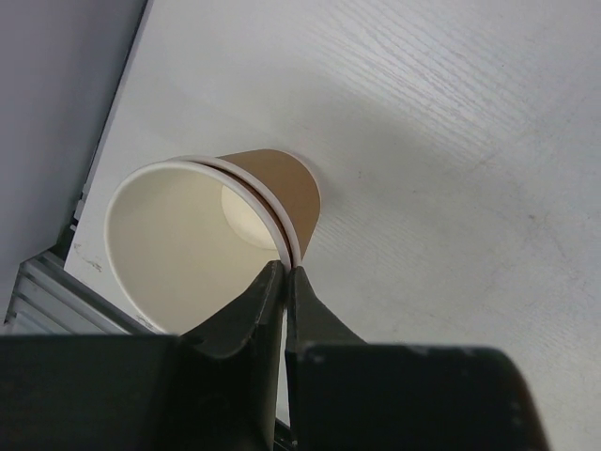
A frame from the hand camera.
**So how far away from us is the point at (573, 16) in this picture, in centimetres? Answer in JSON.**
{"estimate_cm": 20.1}

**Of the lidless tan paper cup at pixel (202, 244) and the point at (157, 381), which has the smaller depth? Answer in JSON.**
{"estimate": "point at (157, 381)"}

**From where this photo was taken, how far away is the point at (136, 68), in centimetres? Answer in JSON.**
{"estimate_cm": 27.4}

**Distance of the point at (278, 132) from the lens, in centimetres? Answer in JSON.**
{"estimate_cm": 26.2}

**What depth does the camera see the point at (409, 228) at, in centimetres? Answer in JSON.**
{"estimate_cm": 25.9}

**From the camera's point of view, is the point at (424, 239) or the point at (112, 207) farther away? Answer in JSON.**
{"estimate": "point at (424, 239)"}

